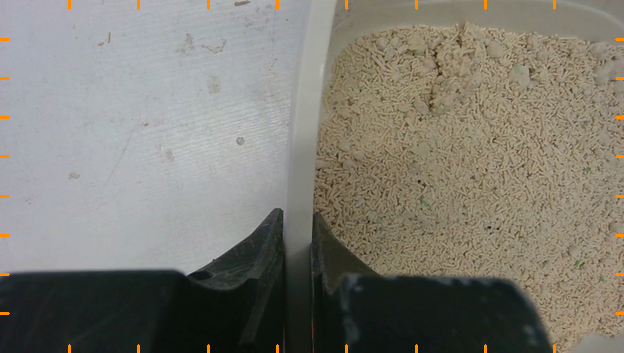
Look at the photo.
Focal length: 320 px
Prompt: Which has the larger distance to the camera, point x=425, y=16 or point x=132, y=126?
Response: Point x=132, y=126

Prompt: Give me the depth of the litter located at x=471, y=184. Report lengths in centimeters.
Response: Approx. 18.5 cm

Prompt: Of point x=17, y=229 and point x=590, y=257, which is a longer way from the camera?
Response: Point x=17, y=229

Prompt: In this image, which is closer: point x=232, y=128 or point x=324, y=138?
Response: Point x=324, y=138

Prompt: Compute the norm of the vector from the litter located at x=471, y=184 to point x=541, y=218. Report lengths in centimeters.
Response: Approx. 5.3 cm

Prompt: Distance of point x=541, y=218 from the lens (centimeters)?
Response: Approx. 19.3 cm

